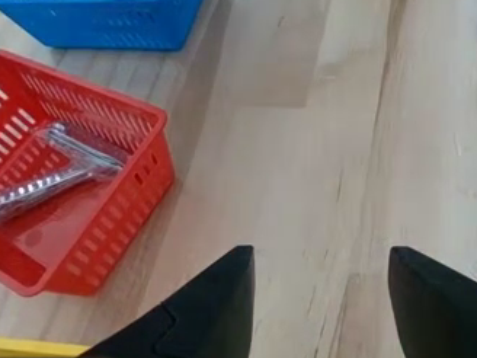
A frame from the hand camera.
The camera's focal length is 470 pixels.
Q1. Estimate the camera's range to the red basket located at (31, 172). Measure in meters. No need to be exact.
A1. approximately 0.32 m

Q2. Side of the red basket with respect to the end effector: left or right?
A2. left

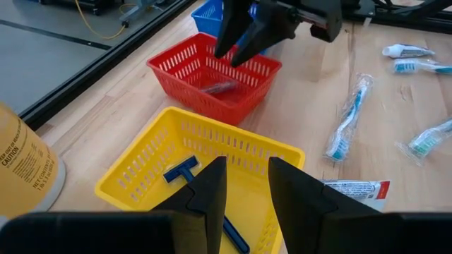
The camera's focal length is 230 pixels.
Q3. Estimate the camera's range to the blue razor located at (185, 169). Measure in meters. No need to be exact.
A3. approximately 0.25 m

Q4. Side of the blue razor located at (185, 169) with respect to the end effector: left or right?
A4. left

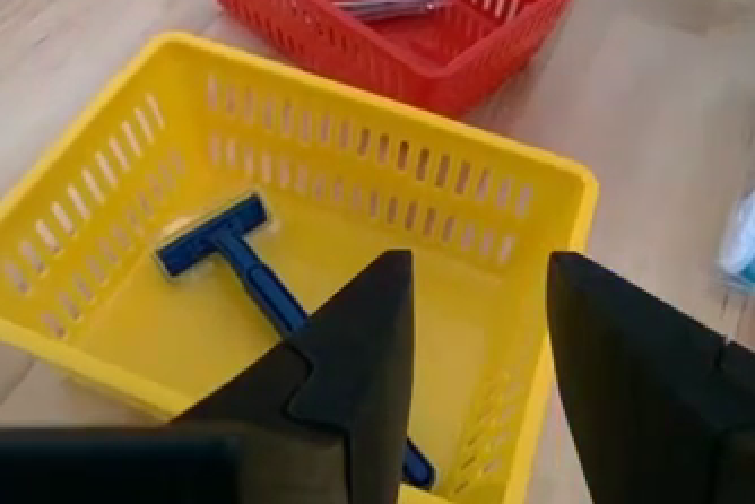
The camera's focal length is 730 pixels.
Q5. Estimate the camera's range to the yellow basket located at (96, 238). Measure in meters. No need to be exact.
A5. approximately 0.23 m

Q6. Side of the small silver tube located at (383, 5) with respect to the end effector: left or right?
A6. left

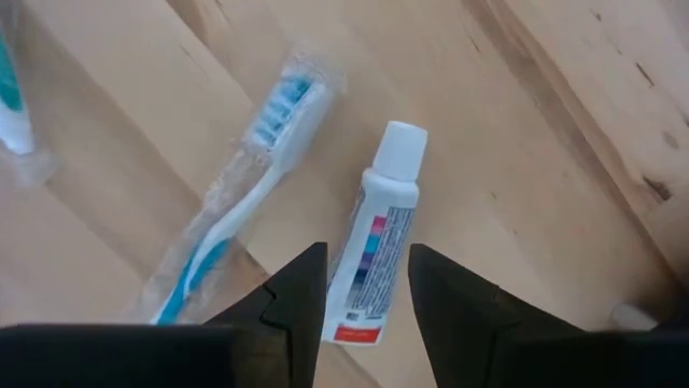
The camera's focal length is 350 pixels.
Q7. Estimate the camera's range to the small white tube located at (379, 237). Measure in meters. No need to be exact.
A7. approximately 0.13 m

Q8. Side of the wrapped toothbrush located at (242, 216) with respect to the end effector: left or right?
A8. left

